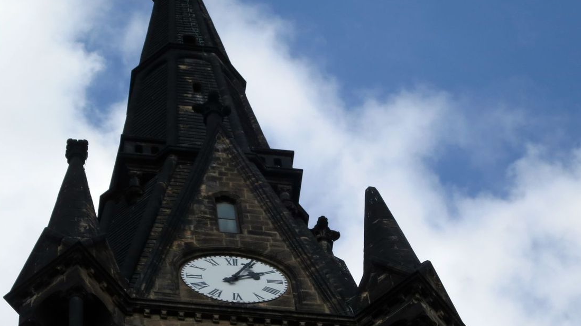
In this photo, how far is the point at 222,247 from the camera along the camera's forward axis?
103 feet

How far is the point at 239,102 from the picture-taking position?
4253 centimetres

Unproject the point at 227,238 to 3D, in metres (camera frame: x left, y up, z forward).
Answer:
(1.15, -1.36, 31.74)

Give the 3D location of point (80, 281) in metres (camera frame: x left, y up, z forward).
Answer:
(3.30, -1.87, 27.46)

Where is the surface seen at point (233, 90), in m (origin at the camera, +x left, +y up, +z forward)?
(1.40, 1.81, 43.37)

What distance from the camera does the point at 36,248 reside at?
94.7 ft

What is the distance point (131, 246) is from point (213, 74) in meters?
12.3

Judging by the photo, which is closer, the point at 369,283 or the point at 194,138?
the point at 369,283

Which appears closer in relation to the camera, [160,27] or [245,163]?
[245,163]

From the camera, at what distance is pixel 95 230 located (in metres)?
29.9

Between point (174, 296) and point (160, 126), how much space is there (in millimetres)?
11110

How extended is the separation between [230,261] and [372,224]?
2906 millimetres

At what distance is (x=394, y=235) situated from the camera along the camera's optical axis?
31.4 metres

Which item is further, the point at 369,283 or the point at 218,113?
the point at 218,113

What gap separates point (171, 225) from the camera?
3183 cm

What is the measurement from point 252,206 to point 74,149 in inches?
140

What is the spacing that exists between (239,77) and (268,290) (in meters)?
15.8

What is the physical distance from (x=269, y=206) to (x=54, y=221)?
509cm

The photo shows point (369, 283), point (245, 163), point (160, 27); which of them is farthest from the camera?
point (160, 27)

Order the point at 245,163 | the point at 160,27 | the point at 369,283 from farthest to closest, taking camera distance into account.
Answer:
the point at 160,27
the point at 245,163
the point at 369,283

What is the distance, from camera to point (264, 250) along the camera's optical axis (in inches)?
1244

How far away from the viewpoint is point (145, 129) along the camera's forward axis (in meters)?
40.3

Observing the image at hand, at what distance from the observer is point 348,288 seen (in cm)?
3077
